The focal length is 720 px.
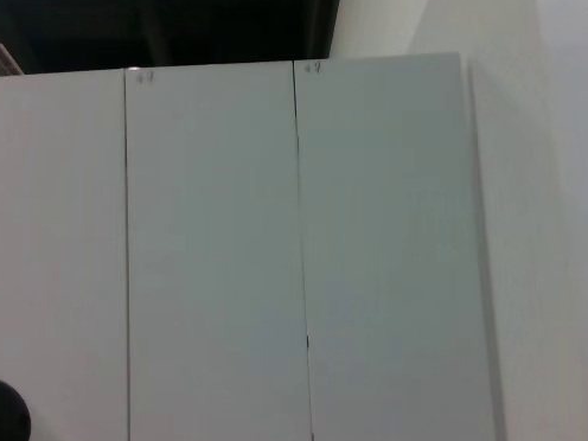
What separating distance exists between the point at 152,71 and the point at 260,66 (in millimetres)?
236

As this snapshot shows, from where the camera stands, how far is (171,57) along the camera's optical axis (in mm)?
4687

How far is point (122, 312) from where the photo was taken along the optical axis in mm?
1517

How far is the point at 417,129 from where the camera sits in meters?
1.534

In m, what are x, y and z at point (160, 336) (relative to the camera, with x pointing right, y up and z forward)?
(-0.276, -0.240, 1.501)

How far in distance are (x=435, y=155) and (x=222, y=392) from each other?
66.6 centimetres

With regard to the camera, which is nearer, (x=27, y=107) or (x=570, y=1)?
(x=570, y=1)

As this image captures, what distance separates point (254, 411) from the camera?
1.452 metres

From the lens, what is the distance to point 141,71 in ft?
5.302

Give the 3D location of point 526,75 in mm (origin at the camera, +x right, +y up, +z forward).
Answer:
(395, 246, 1214)

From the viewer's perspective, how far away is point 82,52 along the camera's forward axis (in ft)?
15.363

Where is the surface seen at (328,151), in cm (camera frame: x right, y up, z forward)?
(7.5, 14.9, 154.5)

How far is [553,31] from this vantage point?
1027 mm

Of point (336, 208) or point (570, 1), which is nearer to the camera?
point (570, 1)

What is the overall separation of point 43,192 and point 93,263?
188mm

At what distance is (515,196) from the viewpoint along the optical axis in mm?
1274

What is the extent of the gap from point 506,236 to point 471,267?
0.521ft

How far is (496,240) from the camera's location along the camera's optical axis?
1394 millimetres

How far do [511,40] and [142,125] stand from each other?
0.788m

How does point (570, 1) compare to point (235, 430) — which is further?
point (235, 430)

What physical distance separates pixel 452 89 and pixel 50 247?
3.008 feet
